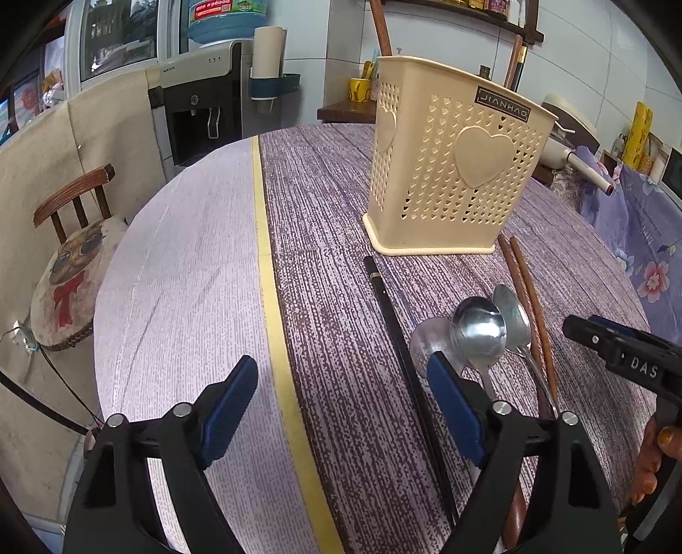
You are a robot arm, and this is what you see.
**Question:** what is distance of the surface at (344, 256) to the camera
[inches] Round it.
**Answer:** About 8 in from the camera.

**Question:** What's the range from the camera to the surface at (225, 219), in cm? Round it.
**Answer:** About 23 cm.

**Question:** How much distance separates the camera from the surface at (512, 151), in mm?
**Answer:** About 147 mm.

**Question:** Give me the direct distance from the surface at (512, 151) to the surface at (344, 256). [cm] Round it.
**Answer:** The distance is about 16 cm.

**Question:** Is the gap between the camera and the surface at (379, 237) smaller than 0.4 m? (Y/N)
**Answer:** Y

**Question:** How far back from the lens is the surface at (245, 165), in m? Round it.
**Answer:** About 0.32 m.

